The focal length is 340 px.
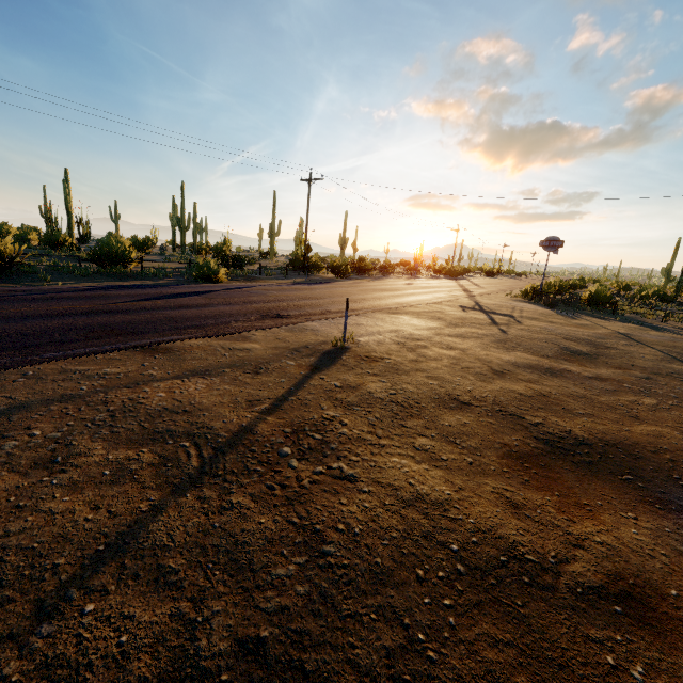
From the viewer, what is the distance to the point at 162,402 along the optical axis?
4352 mm

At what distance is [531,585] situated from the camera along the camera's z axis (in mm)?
2547

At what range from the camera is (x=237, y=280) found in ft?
67.1

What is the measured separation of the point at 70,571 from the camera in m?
2.21

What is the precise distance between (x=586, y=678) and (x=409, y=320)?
10708 millimetres

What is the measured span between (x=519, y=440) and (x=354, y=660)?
3676 mm

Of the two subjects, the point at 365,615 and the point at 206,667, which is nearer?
the point at 206,667

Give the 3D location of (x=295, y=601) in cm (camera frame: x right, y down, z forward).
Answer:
(-30, 165, 217)

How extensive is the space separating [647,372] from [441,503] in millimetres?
9556

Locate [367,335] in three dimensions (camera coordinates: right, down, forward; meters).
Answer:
(0.71, -0.16, 9.23)

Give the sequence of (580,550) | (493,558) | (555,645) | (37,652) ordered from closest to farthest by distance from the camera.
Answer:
1. (37,652)
2. (555,645)
3. (493,558)
4. (580,550)

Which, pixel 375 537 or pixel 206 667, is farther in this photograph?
pixel 375 537

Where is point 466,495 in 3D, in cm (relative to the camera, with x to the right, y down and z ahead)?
(125, 154, 341)

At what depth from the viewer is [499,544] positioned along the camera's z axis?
2852 mm

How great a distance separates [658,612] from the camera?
2.48 metres

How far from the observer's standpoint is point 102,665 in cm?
175

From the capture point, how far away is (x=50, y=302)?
9250 mm

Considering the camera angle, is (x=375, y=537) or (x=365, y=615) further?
(x=375, y=537)

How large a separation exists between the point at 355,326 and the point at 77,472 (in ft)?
26.3

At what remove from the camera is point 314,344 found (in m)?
7.84

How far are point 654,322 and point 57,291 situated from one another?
2974cm

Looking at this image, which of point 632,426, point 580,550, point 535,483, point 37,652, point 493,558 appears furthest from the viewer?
point 632,426

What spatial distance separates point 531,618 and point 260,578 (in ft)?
6.05
